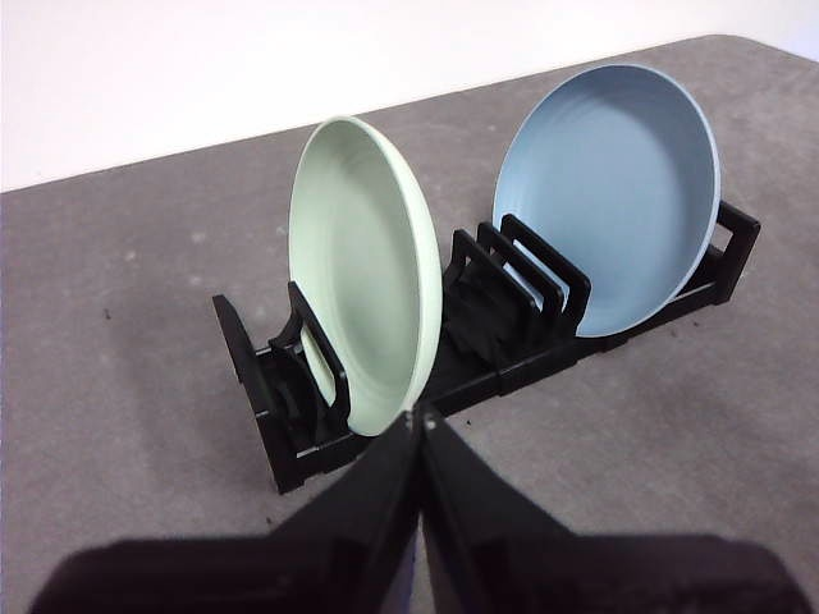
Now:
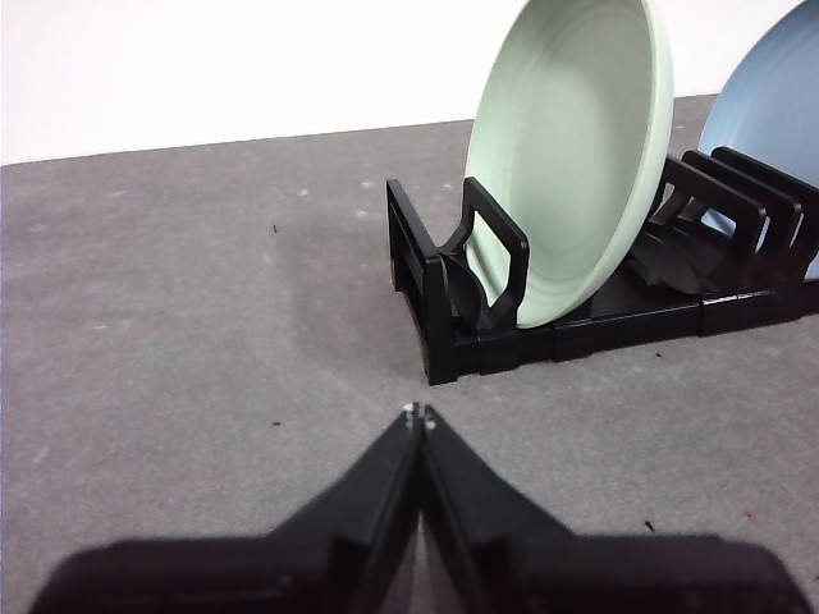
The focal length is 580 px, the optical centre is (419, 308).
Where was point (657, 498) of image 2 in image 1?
hidden
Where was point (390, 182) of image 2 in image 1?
[215, 298]
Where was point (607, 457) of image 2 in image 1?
hidden
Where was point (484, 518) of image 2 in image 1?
on the gripper
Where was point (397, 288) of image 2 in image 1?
[240, 381]
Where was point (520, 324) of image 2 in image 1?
[354, 429]
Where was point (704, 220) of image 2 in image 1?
[503, 271]
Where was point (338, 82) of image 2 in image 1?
[147, 108]
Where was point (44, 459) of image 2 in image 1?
out of view
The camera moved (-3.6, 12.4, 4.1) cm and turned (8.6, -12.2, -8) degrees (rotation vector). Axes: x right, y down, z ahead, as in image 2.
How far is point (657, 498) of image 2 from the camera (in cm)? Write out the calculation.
Match in image 1: hidden, so can't triangulate
Estimated depth ~ 25.6 cm
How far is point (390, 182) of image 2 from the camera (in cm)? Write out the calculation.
Match in image 1: (215, 298)
Lens distortion: small
With the camera's turn undone = (215, 298) rotated by (-8.6, 12.2, 8) degrees = (342, 365)
Parallax in y = 365 - 182 = 183 px
Pixels from centre = 365 - 308 = 57 px
Depth = (focal length * move down - pixels from centre * move ahead) / parallax = (580 * 12.4 - 57 * 4.1) / 183 = (7192 - 233.7) / 183 = 6958.3 / 183 = 38.0 cm
